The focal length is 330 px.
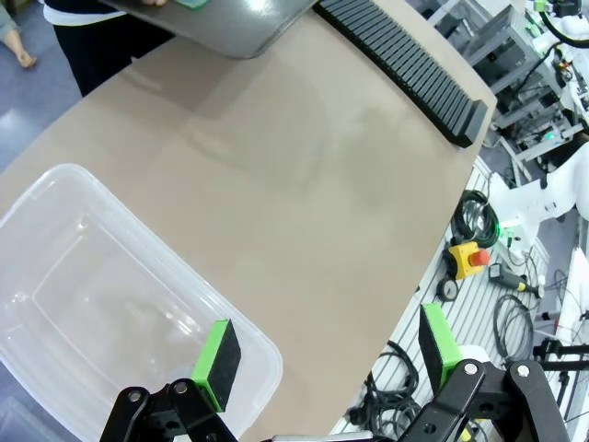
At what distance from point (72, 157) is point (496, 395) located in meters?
0.500

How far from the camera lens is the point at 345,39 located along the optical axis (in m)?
0.638

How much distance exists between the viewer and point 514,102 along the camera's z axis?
85.02 inches

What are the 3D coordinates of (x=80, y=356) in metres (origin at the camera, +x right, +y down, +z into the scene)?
(-0.264, 0.161, 0.331)

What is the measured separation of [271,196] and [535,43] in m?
2.397

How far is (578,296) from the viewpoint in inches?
34.23

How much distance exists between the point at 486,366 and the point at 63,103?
1.729 metres

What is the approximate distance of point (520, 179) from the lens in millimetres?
2403

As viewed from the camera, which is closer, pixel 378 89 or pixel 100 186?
pixel 100 186

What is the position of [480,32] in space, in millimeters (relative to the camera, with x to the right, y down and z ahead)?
(1744, -1809, 2413)

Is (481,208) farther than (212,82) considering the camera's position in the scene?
Yes

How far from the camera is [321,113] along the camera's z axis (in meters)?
0.557

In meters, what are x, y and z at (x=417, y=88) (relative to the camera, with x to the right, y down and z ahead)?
(0.266, -0.297, 0.650)

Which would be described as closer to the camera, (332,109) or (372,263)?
(372,263)

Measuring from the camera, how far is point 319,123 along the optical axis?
0.550m

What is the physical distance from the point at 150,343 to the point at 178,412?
0.325 m

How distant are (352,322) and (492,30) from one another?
9.296 feet

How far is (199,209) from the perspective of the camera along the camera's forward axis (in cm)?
43.8

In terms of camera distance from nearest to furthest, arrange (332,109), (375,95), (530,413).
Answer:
(530,413), (332,109), (375,95)

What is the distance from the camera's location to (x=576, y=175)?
2.003ft

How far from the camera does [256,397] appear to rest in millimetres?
312

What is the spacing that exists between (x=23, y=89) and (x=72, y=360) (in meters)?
1.584

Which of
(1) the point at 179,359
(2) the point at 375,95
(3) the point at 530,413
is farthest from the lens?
(2) the point at 375,95
